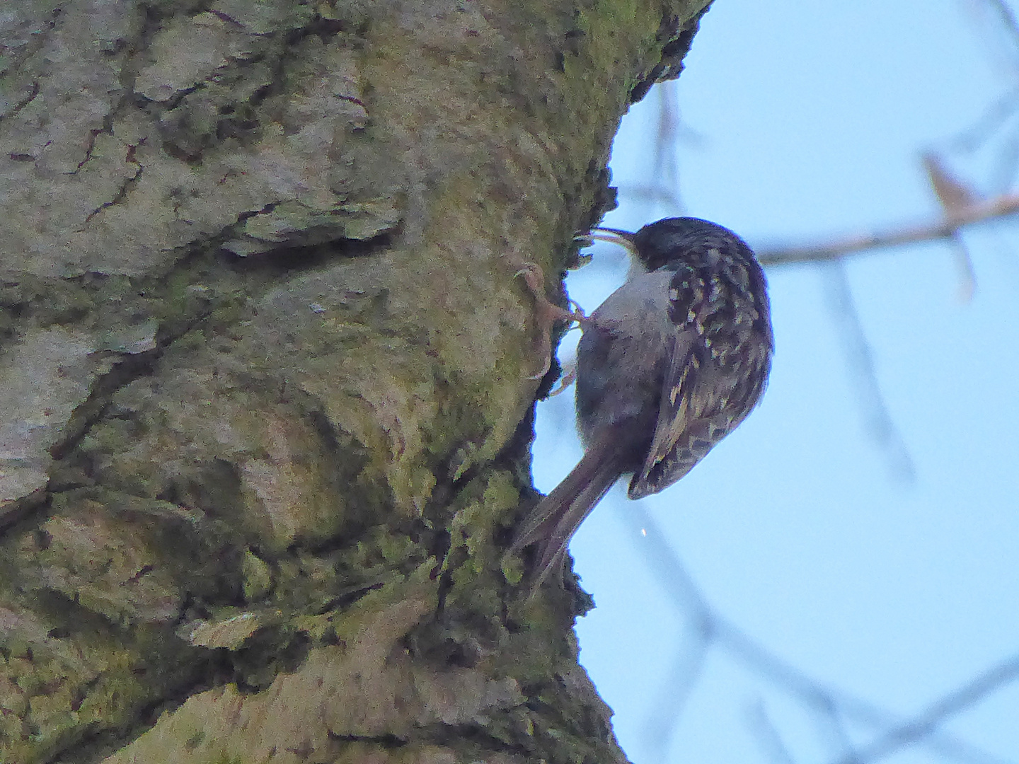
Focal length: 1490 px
Query: Distance from the bird @ (657, 373) to the spot at (306, 617) (cm)? Number only.
Result: 16.0
Query: How far from the camera would you say the bird is (cm)? Number only.
Result: 38.0
Query: Range to the spot at (306, 617) (cm)? Number only.
Result: 24.2
Query: Depth check: is the spot at (591, 68) in front of the spot at (238, 200) from the camera's point of view? Write 1 for yes and 0 for no.
Result: 0
Query: Compute the depth of the spot at (525, 227) in camera coordinates. In cm, please. Number only.
Result: 28.1
Query: distance between the spot at (591, 68) and the spot at (525, 227) (cm)? Number only.
Result: 3.8
